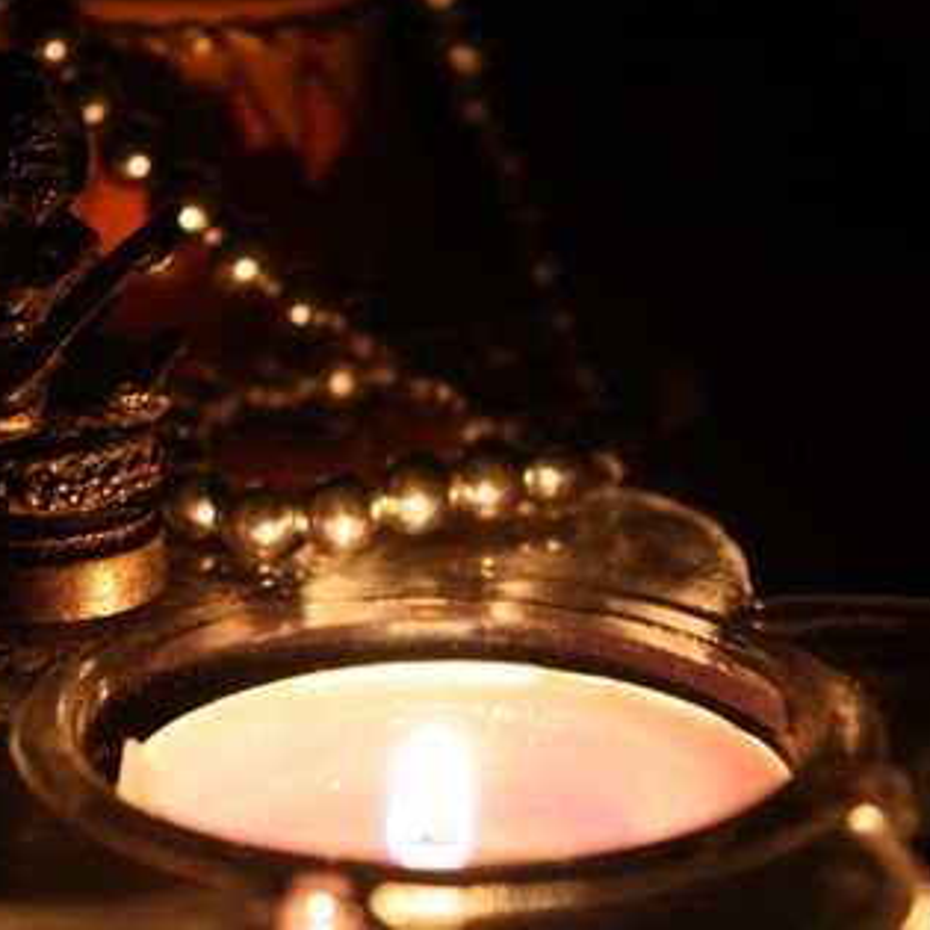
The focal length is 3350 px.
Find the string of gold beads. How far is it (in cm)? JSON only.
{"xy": [382, 500], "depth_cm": 22.4}
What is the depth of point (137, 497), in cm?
20.3
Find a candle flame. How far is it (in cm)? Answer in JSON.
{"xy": [432, 801], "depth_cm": 19.0}
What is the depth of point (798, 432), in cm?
26.4
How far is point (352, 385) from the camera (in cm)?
25.5
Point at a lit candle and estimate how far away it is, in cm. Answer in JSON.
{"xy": [450, 763], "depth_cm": 19.3}
